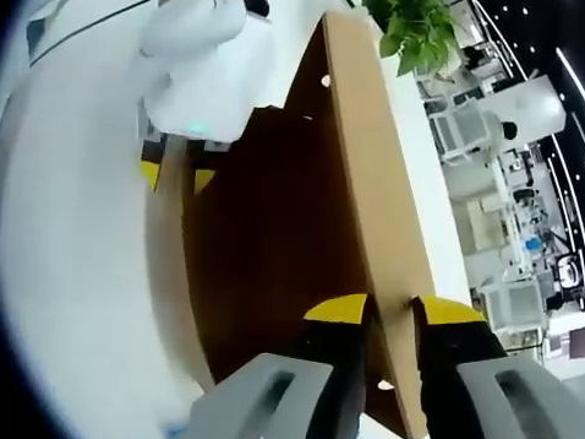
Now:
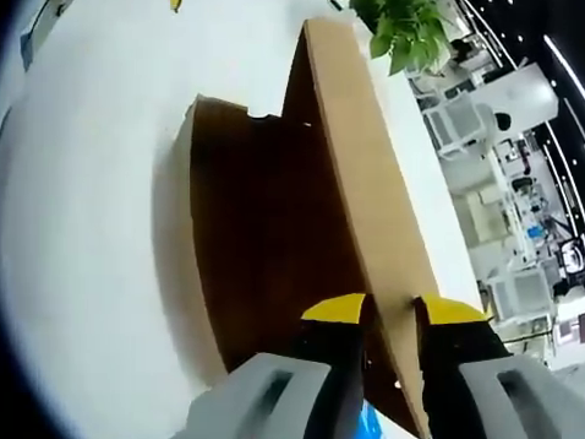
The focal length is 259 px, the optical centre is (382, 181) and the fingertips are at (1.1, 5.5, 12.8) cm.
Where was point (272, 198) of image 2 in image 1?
[267, 189]
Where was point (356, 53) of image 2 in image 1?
[371, 49]
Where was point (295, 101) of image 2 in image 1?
[301, 92]
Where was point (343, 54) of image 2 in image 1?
[358, 48]
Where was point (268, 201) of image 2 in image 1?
[263, 193]
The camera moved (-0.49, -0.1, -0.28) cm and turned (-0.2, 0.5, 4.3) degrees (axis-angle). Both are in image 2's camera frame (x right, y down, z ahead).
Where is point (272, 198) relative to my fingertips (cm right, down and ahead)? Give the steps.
Same point in image 1: (267, 189)
Lens distortion: small
With the camera's turn undone = (267, 189) rotated by (0.2, -0.5, -4.3) degrees = (265, 197)
Parallax in x = 265 - 272 = -7 px, too small to triangulate
Depth by eye ≈ 28.1 cm
Right of the camera ≈ -12.9 cm
Down from the camera ≈ 1.9 cm
From the fingertips = (right, down, depth) - fingertips = (-12.9, 1.9, 28.1) - (1.1, 5.5, 12.8) = (-14.0, -3.6, 15.3) cm
Between the fingers? no
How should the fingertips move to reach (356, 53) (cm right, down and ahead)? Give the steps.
Same point in image 1: (371, 49)
Lens distortion: too large to triangulate
Depth by eye ≈ 16.5 cm
Right of the camera ≈ -1.8 cm
Down from the camera ≈ -8.9 cm
From the fingertips = (right, down, depth) - fingertips = (-1.8, -8.9, 16.5) - (1.1, 5.5, 12.8) = (-2.9, -14.4, 3.7) cm
Between the fingers? no
